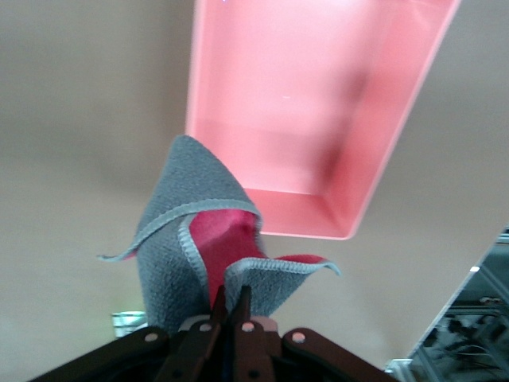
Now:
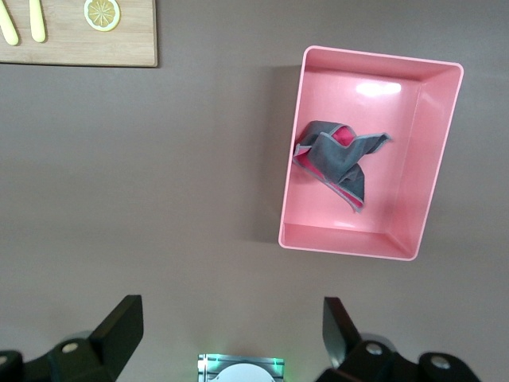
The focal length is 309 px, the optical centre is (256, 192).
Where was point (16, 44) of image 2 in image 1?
out of view
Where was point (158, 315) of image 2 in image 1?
[54, 279]
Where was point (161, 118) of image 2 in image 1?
out of view
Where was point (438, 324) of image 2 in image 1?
[367, 277]
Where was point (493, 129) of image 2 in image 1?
[476, 71]
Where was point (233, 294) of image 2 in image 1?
hidden
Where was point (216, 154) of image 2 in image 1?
[92, 88]
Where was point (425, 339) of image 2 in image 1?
[352, 290]
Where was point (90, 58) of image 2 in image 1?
out of view
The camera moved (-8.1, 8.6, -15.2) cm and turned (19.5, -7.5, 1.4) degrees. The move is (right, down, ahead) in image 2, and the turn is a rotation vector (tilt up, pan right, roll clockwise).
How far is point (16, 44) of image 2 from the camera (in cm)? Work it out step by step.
Same point in image 1: out of view, so can't triangulate
Depth ≈ 52.8 cm
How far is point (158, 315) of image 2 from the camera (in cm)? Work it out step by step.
Same point in image 1: (54, 279)
Lens distortion: small
With the camera's turn undone = (54, 279) rotated by (-19.5, 7.5, -1.4) degrees = (83, 402)
Disparity in y = 402 − 315 = 87 px
Pixels from centre = 402 − 192 = 210 px
Depth = (focal length × move down − pixels from centre × move ahead) / disparity = (309 × 8.6 − 210 × (-15.2)) / 87 = (2657.4 − (-3192)) / 87 = 5849.4 / 87 = 67.2 cm
